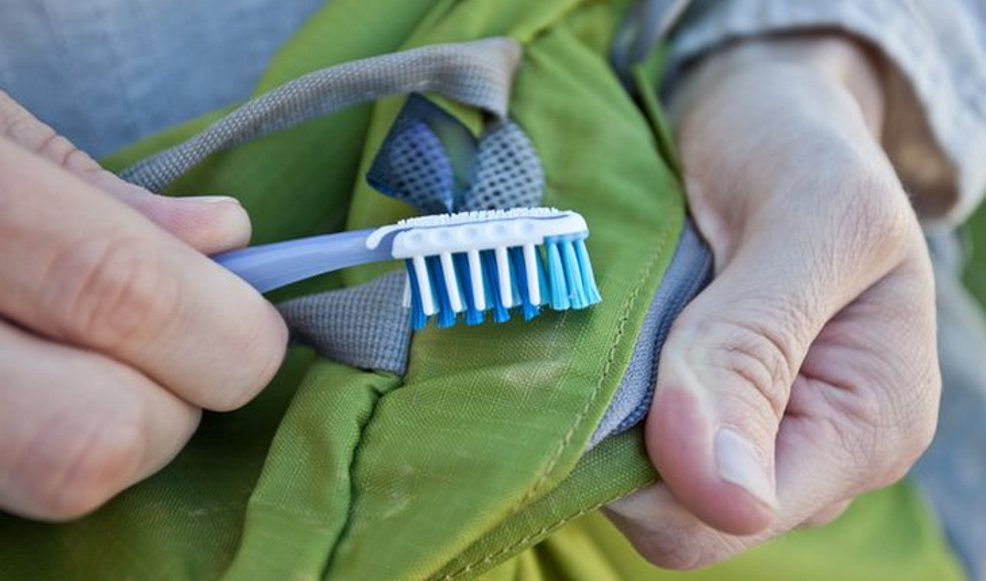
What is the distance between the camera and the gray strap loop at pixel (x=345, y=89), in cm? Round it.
26 cm
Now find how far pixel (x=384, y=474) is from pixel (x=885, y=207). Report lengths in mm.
102 mm
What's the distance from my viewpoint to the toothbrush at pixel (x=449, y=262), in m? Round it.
0.23 m
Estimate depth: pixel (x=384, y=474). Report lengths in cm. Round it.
23 cm
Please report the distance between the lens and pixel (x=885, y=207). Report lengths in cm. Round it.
27 cm
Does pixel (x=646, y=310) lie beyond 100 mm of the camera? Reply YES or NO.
YES
